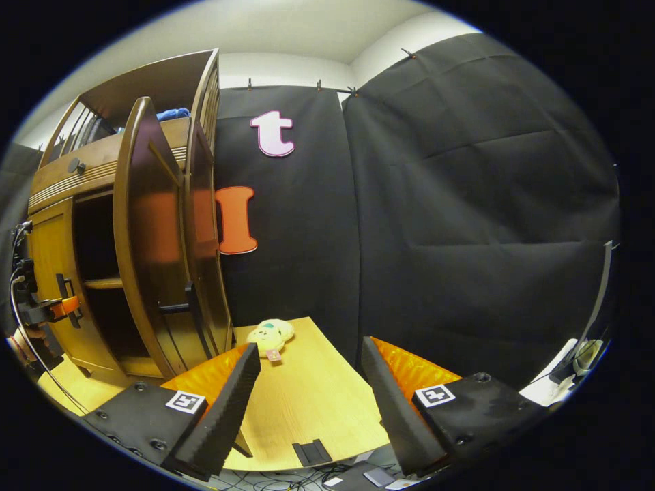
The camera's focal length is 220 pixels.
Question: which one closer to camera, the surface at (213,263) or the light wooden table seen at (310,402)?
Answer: The light wooden table seen at (310,402) is nearer the lens.

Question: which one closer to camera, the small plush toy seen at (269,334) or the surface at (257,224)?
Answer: The small plush toy seen at (269,334) is nearer the lens.

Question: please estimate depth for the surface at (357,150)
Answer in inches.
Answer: 41.1 inches.

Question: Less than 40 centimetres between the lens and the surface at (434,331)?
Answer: No

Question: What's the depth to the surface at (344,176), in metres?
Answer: Close to 1.050 metres.

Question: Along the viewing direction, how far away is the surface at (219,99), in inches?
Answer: It's 30.2 inches away.

